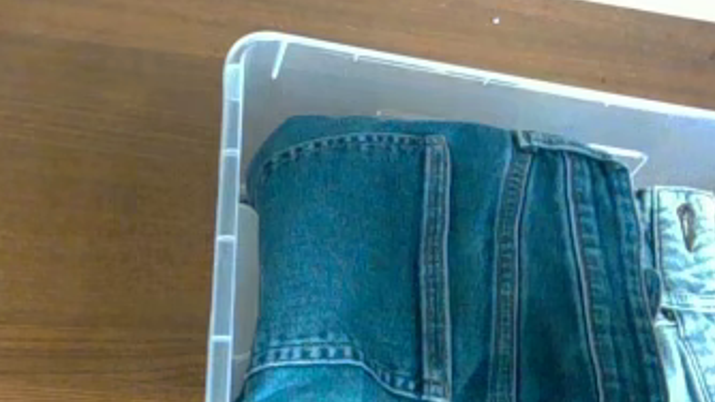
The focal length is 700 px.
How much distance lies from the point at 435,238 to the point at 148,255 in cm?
19.9

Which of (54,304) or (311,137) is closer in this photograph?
(311,137)

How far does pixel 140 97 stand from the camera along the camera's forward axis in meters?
0.517

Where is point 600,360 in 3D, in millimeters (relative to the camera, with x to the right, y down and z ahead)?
(110, 74, 333)

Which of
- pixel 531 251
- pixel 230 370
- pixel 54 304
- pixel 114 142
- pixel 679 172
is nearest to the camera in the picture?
pixel 230 370

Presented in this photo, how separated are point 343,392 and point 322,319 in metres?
0.033

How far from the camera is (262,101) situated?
42.1 cm

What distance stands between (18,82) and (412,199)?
315mm

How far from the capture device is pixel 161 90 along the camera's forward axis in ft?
1.731

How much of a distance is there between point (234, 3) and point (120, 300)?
294 mm

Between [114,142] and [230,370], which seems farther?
[114,142]

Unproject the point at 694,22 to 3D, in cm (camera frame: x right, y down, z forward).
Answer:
(33.6, -17.8, 79.0)

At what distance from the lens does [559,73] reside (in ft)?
2.238

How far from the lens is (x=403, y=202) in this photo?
0.365 m

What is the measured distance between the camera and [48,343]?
15.53 inches

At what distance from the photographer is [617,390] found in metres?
0.327

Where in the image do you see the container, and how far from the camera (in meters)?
(223, 274), 0.311 meters

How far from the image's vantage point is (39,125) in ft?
1.563
